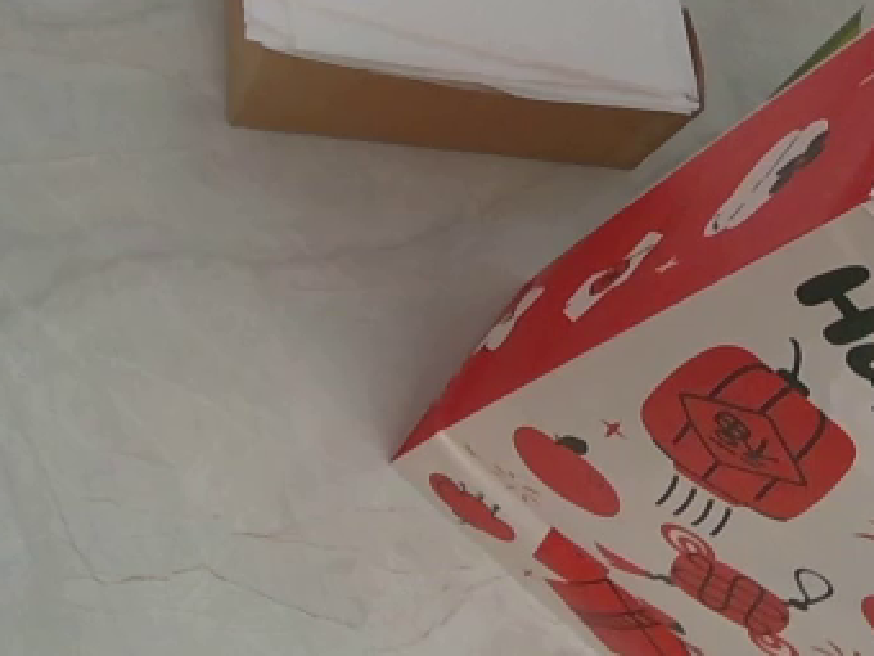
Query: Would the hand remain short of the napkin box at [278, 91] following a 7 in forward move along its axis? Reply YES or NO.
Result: YES.
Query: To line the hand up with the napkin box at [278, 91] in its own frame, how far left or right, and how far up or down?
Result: Move 2.8 in to the left and 2.0 in down.
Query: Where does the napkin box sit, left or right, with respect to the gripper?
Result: For the napkin box, it's left.
